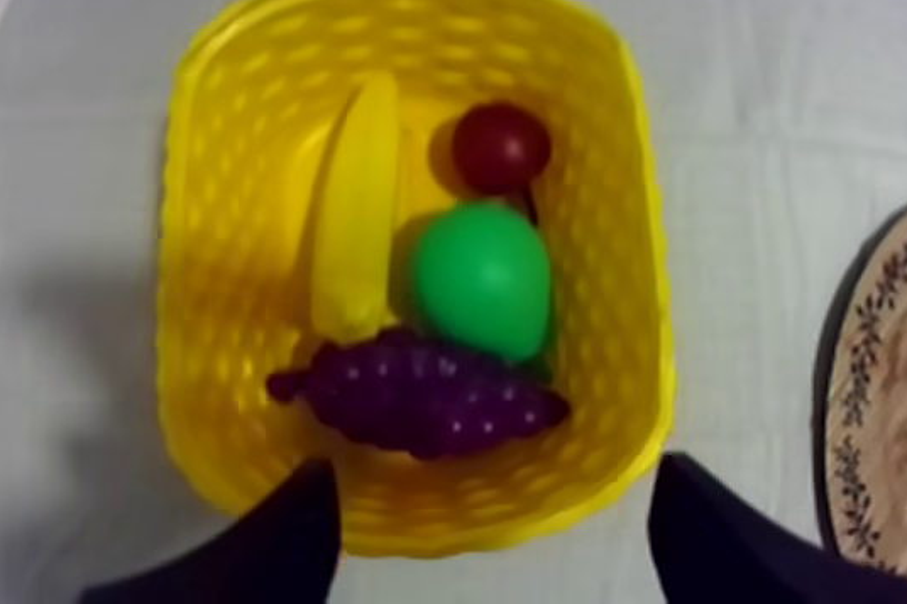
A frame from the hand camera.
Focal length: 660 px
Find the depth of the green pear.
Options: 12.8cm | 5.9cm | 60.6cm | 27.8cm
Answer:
27.8cm
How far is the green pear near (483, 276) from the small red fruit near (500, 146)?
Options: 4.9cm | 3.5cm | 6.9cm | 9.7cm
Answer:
6.9cm
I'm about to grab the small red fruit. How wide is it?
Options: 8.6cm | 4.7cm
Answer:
4.7cm
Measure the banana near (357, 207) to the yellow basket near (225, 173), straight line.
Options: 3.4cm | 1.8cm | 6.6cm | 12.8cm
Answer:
6.6cm
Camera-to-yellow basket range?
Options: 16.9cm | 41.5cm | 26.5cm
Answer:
26.5cm
